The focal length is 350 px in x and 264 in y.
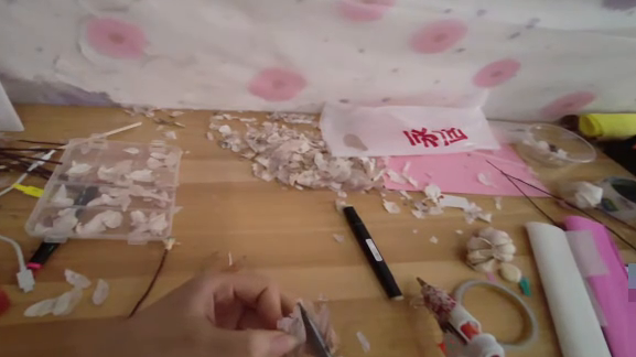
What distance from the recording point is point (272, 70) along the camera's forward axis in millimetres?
514

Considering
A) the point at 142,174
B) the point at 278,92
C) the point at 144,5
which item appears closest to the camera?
the point at 144,5

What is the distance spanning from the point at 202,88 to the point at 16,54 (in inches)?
10.00

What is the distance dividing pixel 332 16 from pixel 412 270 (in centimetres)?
44.4

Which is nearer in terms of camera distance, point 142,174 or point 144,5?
point 144,5

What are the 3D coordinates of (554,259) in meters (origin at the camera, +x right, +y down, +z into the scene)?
(0.303, 0.134, 0.534)

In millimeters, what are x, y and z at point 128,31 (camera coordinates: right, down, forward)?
(-245, -252, 390)

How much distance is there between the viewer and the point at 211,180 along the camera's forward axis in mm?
476

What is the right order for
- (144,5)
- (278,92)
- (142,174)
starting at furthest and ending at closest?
(278,92)
(142,174)
(144,5)

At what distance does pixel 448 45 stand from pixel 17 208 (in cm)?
65.8

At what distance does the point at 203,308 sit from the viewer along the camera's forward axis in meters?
0.223

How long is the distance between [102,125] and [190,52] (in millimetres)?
216

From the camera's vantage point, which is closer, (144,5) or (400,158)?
(144,5)

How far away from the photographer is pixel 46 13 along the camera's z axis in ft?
1.128

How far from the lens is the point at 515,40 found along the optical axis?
0.556 m

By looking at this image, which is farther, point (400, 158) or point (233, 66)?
point (400, 158)

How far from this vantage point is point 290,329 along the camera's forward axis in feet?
0.739

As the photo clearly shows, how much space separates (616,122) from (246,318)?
35.48 inches

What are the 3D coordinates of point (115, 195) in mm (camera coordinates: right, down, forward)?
(-254, 28, 410)

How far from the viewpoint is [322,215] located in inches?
19.31

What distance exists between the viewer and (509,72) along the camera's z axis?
25.25 inches

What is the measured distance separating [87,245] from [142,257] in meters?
0.062

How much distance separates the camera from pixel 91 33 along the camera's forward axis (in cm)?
38.0
